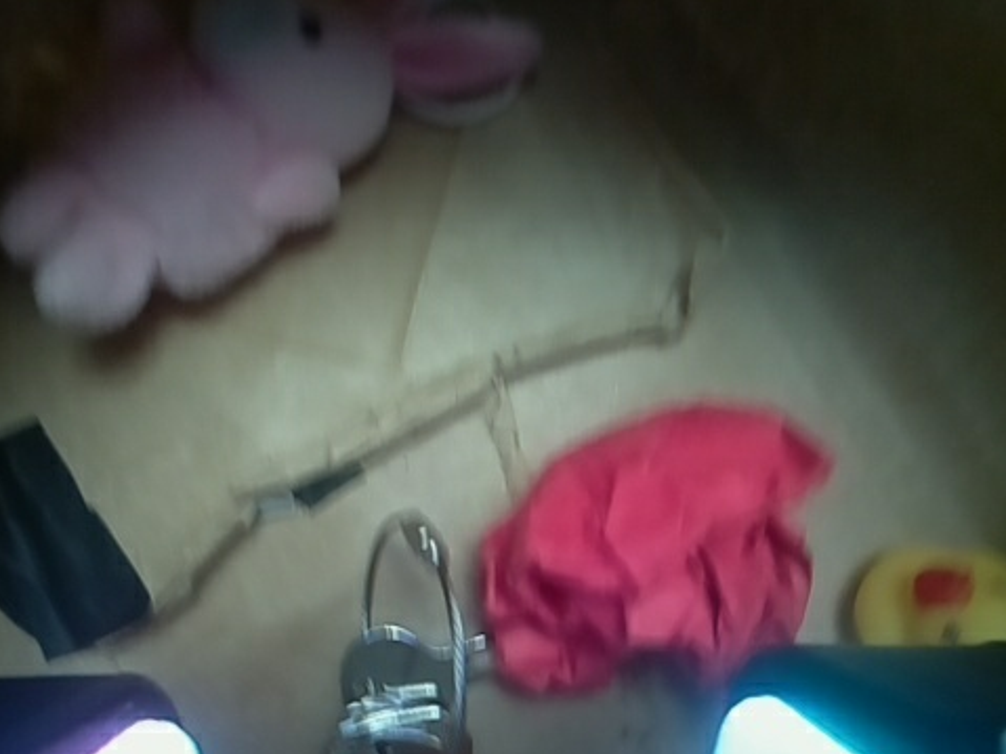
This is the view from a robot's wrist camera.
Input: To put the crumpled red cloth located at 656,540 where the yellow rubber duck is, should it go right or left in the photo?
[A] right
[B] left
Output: A
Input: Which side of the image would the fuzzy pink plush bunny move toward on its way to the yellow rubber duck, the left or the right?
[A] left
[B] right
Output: B
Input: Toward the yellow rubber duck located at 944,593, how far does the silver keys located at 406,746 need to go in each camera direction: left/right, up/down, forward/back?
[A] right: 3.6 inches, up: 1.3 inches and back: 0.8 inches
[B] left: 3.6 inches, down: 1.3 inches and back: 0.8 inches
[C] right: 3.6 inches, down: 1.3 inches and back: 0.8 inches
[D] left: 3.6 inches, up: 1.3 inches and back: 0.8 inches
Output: A
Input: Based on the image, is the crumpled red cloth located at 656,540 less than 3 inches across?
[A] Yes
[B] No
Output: A
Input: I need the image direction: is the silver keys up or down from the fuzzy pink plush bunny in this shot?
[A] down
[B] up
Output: A
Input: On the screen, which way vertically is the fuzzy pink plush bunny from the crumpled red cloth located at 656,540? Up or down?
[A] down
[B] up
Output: B
